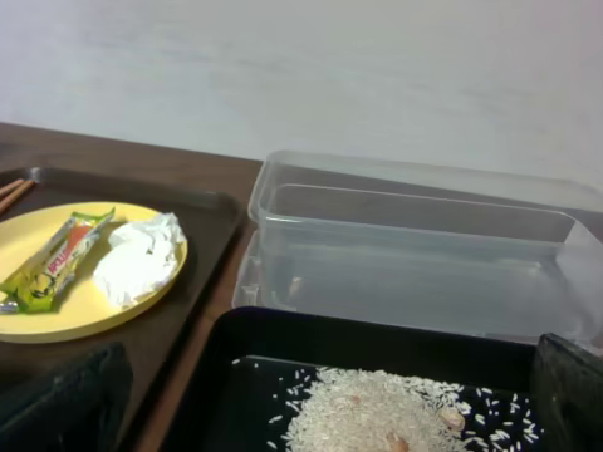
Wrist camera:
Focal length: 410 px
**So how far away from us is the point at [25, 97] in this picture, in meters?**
It's about 0.647 m away.

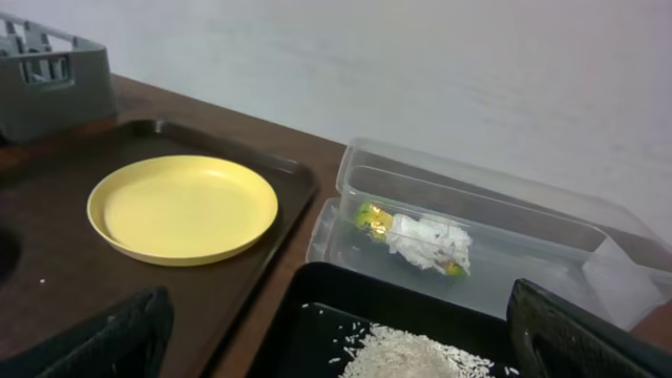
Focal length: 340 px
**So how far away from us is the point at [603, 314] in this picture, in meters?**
It's about 0.349 m away.

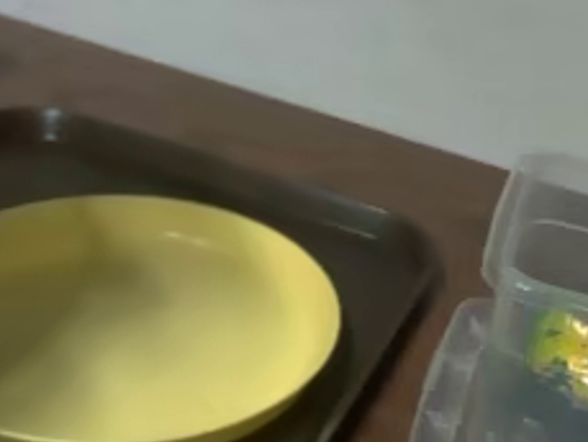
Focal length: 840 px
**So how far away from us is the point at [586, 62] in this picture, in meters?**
It's about 0.556 m away.

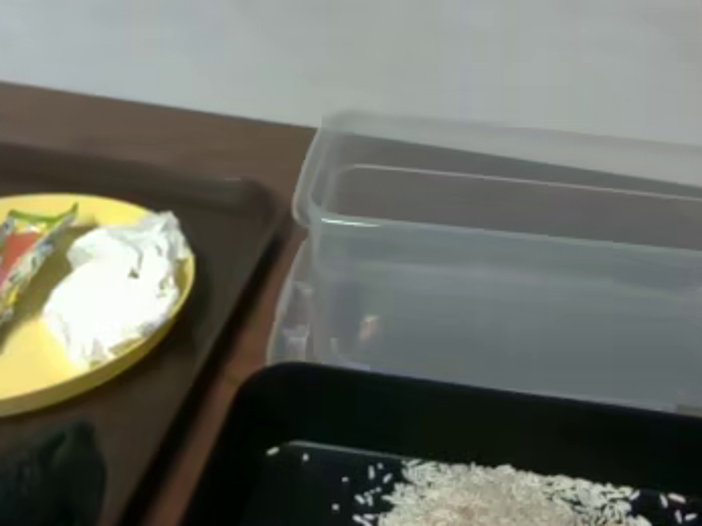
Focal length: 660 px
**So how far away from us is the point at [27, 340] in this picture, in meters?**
It's about 0.356 m away.

